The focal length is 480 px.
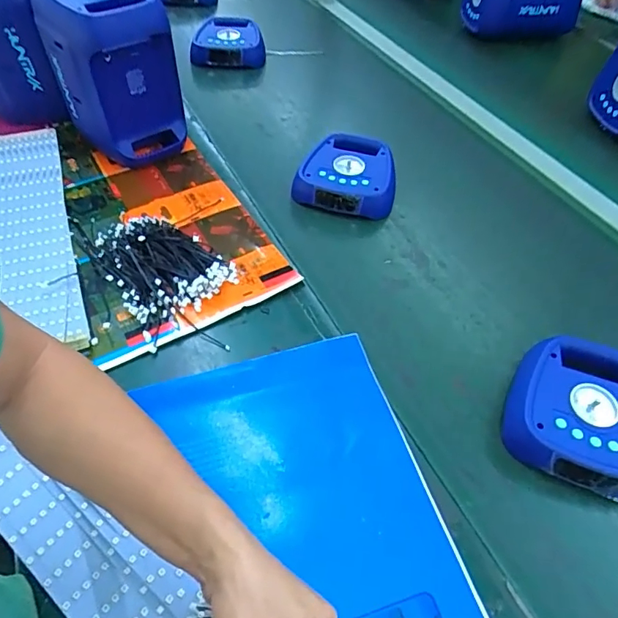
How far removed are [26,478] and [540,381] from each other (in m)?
0.548

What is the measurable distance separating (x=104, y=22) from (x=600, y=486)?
783 mm

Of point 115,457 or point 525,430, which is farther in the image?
point 525,430

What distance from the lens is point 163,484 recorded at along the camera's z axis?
1.074ft

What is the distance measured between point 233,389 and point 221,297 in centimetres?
14.2

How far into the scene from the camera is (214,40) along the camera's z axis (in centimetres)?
98.6

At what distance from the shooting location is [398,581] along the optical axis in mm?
443

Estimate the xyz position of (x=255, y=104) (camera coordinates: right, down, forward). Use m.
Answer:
(-0.105, -0.398, 0.938)

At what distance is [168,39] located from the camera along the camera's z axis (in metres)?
0.680

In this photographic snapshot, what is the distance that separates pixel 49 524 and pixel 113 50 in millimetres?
579

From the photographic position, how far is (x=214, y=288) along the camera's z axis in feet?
2.051

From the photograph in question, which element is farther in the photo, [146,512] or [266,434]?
[266,434]

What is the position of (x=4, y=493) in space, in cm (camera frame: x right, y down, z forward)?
(-29.8, 18.0, 47.2)

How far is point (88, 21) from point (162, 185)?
233 mm

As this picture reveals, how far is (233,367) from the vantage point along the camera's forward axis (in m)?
0.563

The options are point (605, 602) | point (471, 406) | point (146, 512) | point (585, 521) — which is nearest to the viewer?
point (146, 512)

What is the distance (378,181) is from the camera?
0.739 meters

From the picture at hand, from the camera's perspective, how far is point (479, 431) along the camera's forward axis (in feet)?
1.777

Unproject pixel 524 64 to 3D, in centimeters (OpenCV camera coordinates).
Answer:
(50.6, -57.5, 113.3)

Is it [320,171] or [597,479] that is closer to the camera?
[597,479]

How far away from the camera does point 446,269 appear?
674 mm

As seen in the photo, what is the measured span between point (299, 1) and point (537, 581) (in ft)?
4.118

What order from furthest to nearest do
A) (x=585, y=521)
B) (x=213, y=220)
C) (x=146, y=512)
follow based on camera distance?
(x=213, y=220)
(x=585, y=521)
(x=146, y=512)
